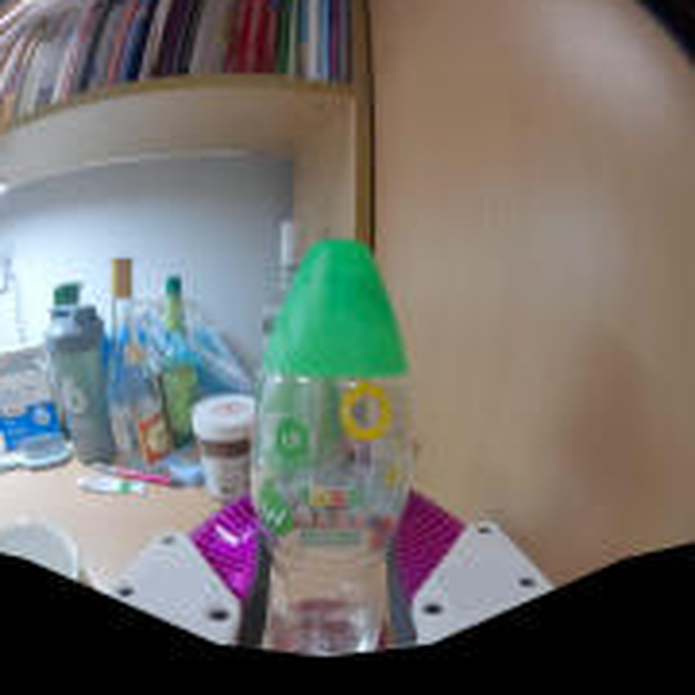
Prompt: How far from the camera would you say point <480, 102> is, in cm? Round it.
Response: 17 centimetres

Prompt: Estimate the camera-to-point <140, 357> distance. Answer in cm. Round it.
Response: 35 centimetres

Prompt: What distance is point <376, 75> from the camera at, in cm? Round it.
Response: 28 centimetres

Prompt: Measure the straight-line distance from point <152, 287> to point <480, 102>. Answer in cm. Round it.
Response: 63 centimetres

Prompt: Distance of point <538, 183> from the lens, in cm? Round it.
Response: 15 centimetres

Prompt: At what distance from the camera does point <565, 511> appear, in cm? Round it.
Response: 14 centimetres

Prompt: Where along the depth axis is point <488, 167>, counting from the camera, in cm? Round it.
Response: 18 centimetres

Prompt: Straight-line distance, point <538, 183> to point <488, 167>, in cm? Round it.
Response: 4 centimetres

